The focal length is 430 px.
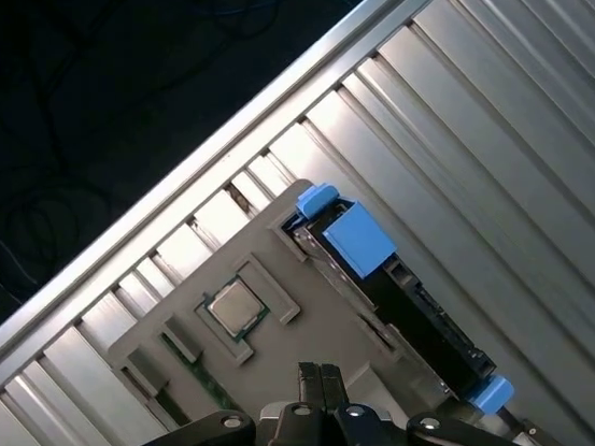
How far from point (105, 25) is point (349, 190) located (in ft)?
3.710

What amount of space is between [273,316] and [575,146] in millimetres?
282

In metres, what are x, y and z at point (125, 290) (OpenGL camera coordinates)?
(-0.136, -0.054, -0.333)

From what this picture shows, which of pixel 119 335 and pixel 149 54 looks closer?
pixel 119 335

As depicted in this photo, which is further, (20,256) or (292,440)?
(20,256)

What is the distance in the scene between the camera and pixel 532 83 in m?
0.352

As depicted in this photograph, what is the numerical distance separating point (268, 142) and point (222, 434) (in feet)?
0.874

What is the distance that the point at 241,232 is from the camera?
332 millimetres

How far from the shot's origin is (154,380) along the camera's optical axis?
309 millimetres

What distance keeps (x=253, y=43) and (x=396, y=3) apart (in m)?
0.922

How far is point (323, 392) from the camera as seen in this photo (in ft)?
0.430

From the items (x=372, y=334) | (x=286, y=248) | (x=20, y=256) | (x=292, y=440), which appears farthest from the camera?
(x=20, y=256)

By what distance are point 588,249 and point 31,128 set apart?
50.99 inches

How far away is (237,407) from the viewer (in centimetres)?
32.5

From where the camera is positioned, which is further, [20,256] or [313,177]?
[20,256]

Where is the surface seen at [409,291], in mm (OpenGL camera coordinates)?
(48, -30, -184)

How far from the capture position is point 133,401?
12.99 inches

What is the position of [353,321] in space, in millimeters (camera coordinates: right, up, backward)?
(43, -77, -331)

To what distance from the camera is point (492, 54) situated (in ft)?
1.151

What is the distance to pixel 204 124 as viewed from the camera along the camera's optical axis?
1175mm

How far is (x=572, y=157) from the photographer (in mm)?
351

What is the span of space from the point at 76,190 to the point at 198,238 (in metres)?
0.982

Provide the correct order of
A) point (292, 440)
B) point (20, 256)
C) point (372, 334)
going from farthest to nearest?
point (20, 256) → point (372, 334) → point (292, 440)
